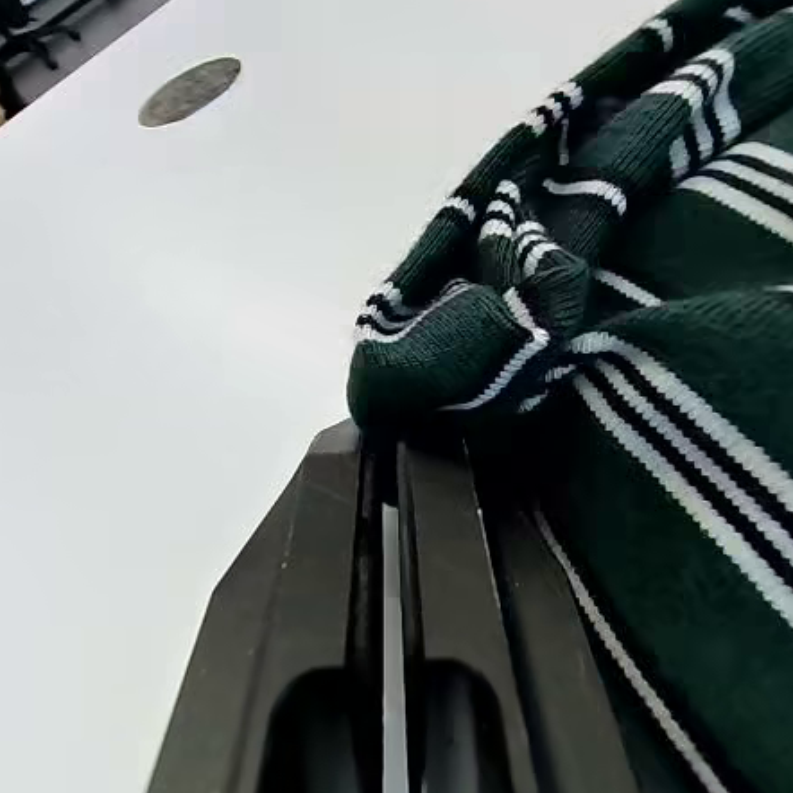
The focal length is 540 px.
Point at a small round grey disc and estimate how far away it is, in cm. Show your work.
Pixel: (191, 94)
Endpoints: (138, 124), (240, 59)
Apparent size = √((240 - 138)² + (124 - 59)²) = 121 px
Real size ≈ 6.8 cm
Distance = focal length × real size / apparent size = 540 × 6.8 / 121 = 30.3 cm
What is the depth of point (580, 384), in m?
0.073
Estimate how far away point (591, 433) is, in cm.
7.2
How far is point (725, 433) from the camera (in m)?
0.074
